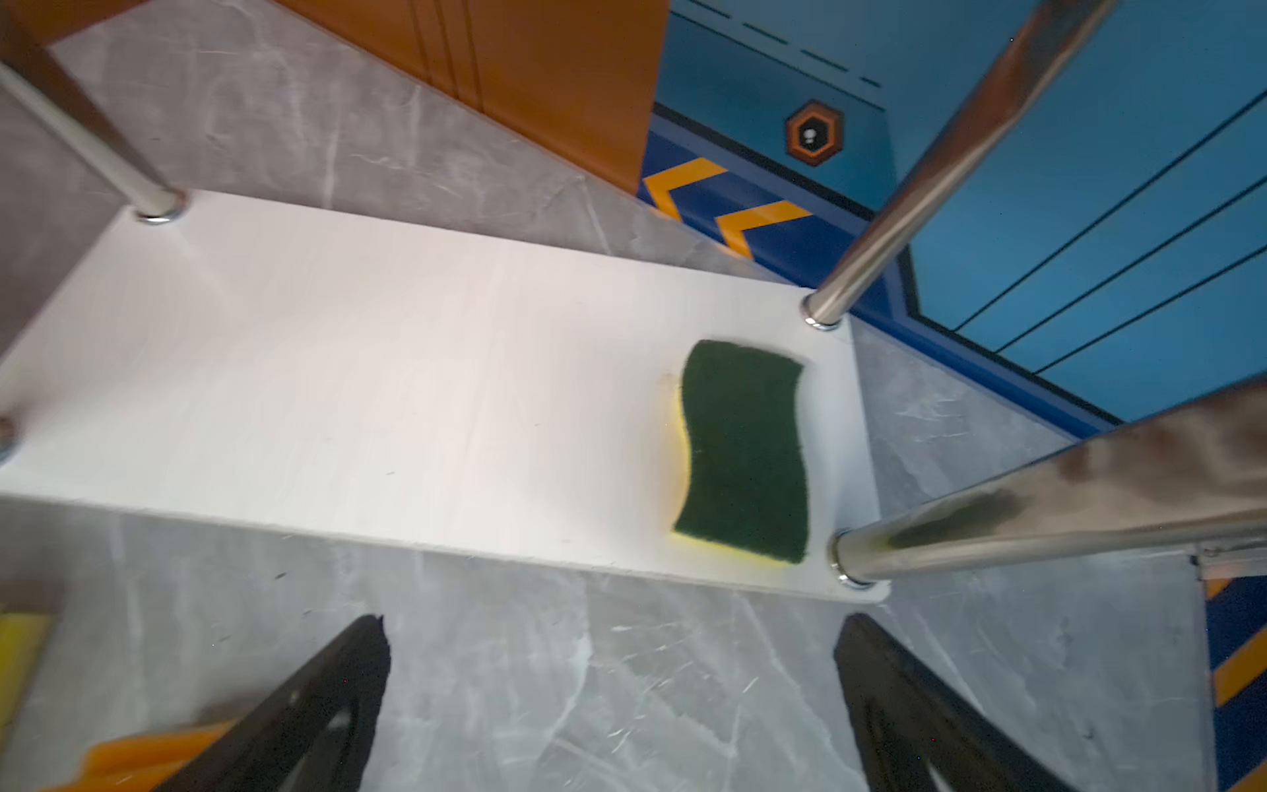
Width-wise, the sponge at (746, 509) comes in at 63 mm.
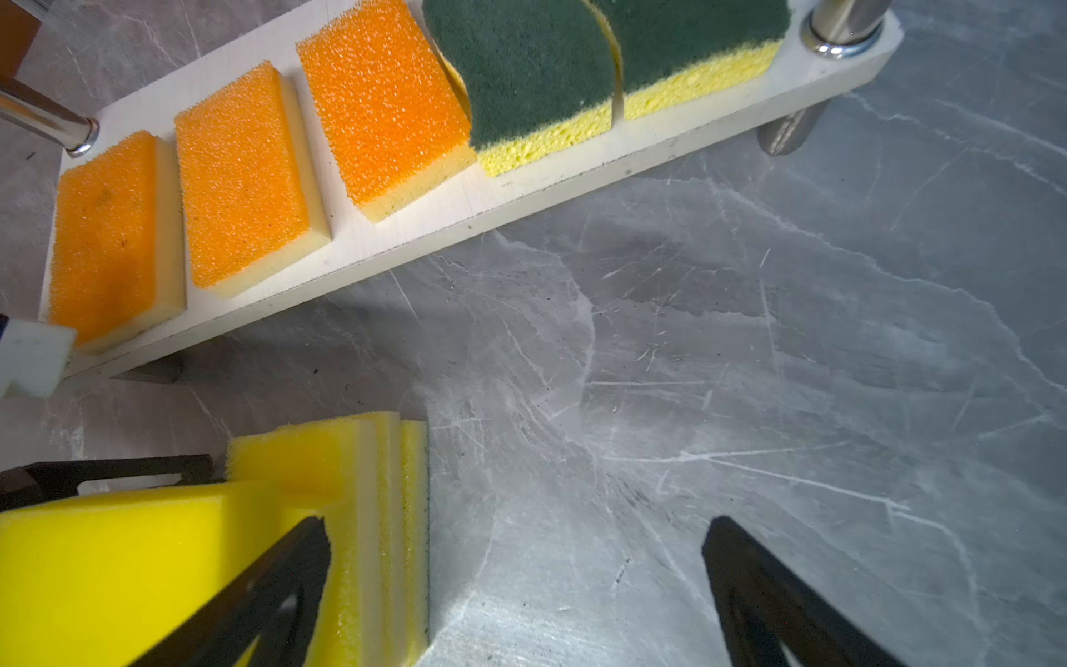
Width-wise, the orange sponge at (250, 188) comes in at 73 mm.
